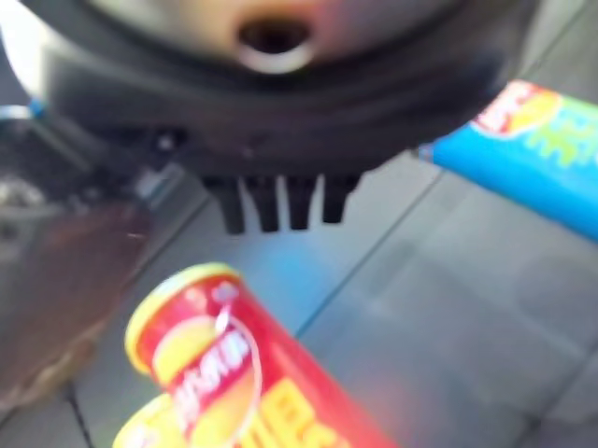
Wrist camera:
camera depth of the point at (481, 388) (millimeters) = 232
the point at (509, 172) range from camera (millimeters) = 163
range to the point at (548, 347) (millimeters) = 224
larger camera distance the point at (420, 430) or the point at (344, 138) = point at (420, 430)
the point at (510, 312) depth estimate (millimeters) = 244
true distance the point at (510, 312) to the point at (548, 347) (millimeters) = 36
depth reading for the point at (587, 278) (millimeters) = 232
